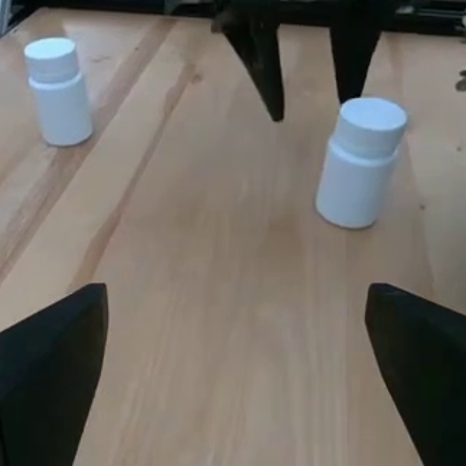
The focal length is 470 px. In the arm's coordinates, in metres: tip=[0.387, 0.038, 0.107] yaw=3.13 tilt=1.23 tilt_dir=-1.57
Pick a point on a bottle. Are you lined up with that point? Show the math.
Bottle: at (358, 162)
Going straight down, the gripper lands: below the picture
Gap right in the picture ~ 0.080 m
Gap up in the picture ~ 0.146 m
Picture right, in the arm's axes = (cos(yaw), sin(yaw)) = (cos(3.13), sin(3.13)) = (-1.000, 0.012)
Picture up, in the arm's axes = (-sin(yaw), cos(yaw)) = (-0.012, -1.000)
Move = gap right * picture right + gap up * picture up = 0.080 * (-1.000, 0.012) + 0.146 * (-0.012, -1.000) = (-0.082, -0.145) m
Goal = tip + move = (0.387, 0.038) + (-0.082, -0.145) = (0.305, -0.107) m
Length of the move = sqrt((-0.082)**2 + (-0.145)**2) = 0.167 m
Lined up (within 0.02 m)? 0.167 >= 0.02, so no
